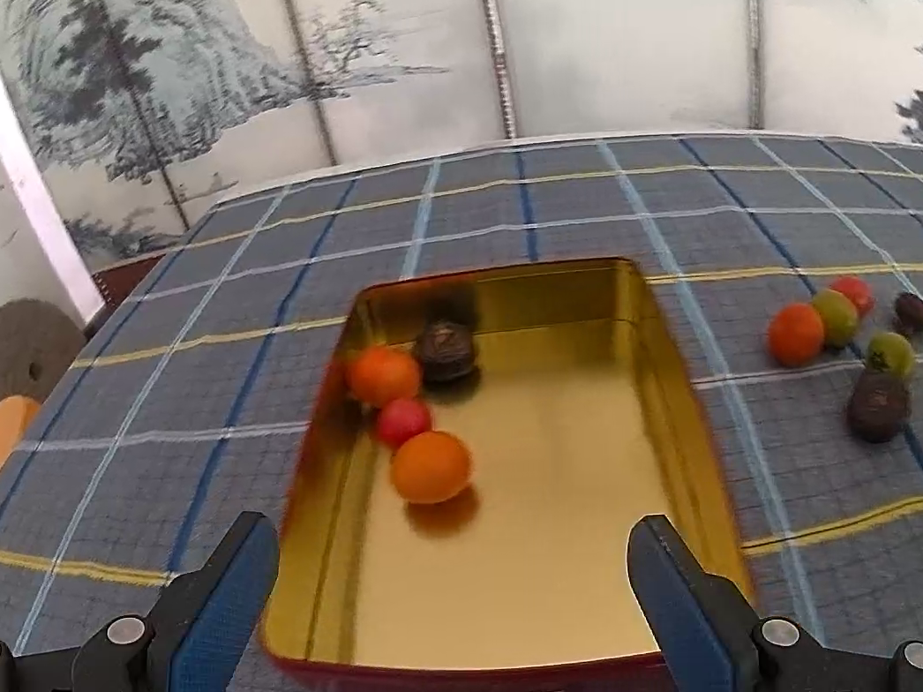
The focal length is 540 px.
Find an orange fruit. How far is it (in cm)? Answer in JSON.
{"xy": [431, 467], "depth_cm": 24.5}
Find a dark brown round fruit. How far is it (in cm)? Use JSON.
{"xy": [877, 410], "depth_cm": 21.9}
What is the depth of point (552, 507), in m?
0.249
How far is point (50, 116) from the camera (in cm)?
112.2
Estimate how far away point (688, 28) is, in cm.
76.6
